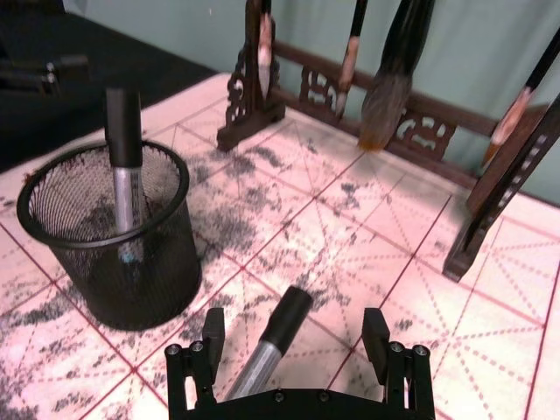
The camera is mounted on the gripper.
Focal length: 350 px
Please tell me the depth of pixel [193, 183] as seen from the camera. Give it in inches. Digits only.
13.0
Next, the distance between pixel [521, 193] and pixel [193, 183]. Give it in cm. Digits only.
32.3
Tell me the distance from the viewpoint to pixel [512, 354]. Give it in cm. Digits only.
22.5
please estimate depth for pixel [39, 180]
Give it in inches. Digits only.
7.5
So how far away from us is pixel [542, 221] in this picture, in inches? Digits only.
12.2
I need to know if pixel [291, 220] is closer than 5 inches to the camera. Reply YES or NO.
NO
